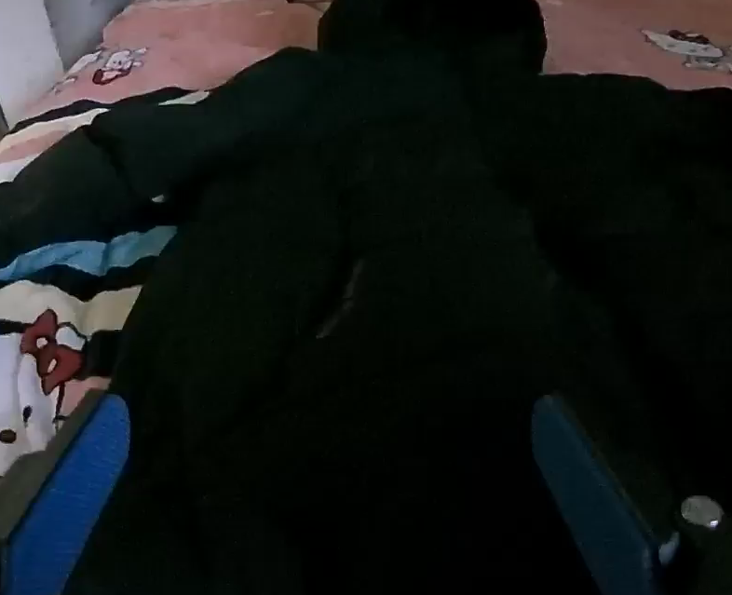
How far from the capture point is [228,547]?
0.673 ft

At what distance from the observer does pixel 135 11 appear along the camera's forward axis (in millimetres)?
1025

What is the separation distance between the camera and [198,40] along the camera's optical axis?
806mm

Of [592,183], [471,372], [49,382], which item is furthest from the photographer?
[592,183]

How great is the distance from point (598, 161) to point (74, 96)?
66.5 centimetres

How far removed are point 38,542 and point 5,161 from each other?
0.656m

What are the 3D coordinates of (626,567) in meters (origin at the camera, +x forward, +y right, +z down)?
(0.074, 0.040, 0.042)

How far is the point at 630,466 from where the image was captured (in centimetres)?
8.8

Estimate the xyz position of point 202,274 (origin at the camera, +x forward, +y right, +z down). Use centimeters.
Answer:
(34.2, -10.0, -1.3)

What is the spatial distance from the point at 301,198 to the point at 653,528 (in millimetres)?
356

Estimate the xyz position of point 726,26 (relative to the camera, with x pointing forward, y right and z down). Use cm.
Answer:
(87.0, 72.5, -50.6)

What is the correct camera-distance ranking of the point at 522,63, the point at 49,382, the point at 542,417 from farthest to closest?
1. the point at 522,63
2. the point at 49,382
3. the point at 542,417

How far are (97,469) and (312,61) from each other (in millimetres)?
524

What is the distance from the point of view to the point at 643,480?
8.4cm

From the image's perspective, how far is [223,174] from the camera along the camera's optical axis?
0.453 metres

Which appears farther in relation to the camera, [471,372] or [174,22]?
[174,22]

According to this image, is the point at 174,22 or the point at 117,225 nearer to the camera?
the point at 117,225

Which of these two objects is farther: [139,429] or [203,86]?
[203,86]

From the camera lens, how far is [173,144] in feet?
1.452

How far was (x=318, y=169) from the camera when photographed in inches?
17.22

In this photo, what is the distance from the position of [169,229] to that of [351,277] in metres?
0.197

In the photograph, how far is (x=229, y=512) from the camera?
0.712 feet

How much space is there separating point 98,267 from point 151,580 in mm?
311
